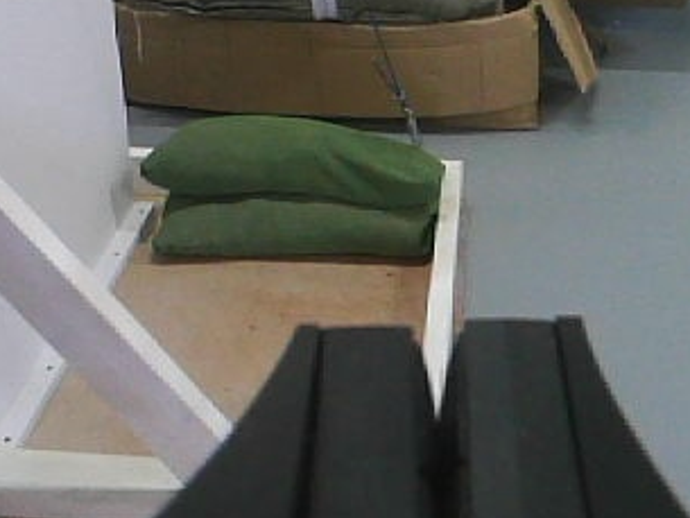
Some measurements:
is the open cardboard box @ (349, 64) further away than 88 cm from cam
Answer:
Yes.
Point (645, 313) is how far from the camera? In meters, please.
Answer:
1.69 m.
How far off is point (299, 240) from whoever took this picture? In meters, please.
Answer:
1.77 m.
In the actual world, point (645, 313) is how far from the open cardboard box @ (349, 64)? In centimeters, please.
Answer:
77 cm.
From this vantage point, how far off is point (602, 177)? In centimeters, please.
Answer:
204 cm.
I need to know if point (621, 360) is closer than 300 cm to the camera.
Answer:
Yes.
